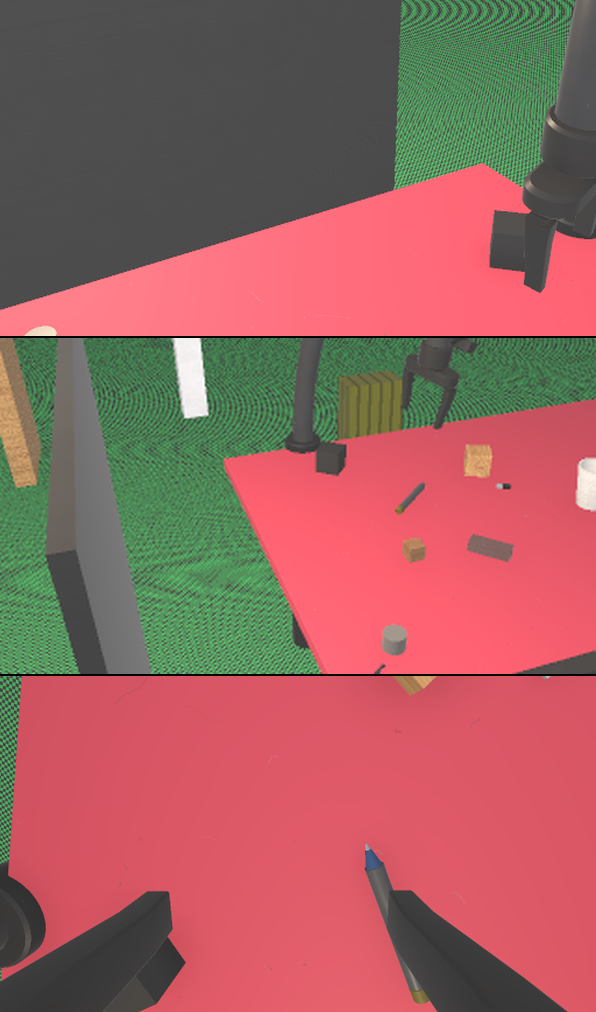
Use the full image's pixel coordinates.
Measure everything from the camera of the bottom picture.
Question: Compared with the jaws, is the marker on the left or the right?
Answer: right

Question: How much more forward travel do the fingers need to be level with the marker?
Answer: 123 mm

